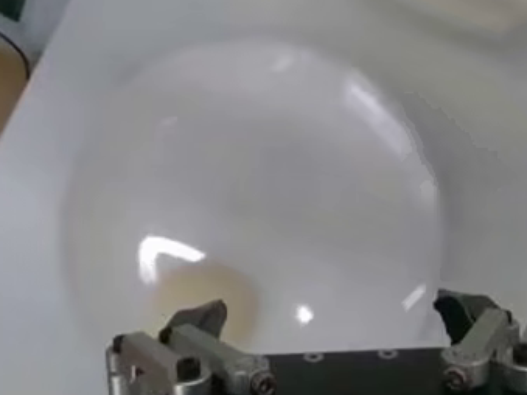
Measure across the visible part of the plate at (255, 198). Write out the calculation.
Physical size: about 31.1 cm
Edges: (67, 196), (439, 196)
Size in pixels = 439 - 67 = 372 px
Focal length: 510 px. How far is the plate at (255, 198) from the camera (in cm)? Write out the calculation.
Depth = focal length * physical size / size in pixels = 510 * 31.1 / 372 = 42.6 cm
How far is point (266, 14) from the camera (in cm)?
44.6
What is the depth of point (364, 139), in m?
0.438
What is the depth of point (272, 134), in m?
0.436
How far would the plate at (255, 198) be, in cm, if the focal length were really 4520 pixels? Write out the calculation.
Depth = focal length * physical size / size in pixels = 4520 * 31.1 / 372 = 377.9 cm
